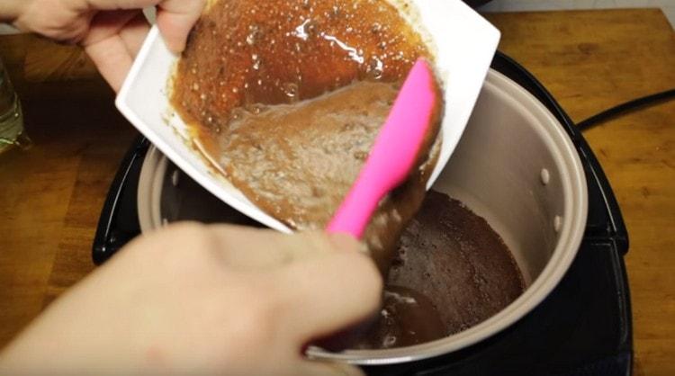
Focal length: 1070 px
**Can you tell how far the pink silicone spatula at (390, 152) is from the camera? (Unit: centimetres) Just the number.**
50.2

